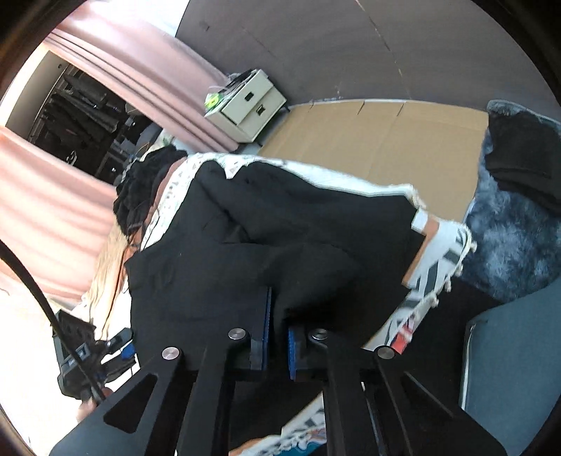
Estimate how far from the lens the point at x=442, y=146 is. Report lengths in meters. 0.665 meters
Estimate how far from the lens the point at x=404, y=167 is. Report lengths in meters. 0.761 meters
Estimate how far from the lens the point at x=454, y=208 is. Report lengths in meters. 0.572 meters
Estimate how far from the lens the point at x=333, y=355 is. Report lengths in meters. 0.073 meters
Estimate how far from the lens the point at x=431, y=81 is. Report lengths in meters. 0.628 meters
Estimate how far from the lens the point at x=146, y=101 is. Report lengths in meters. 1.180 meters
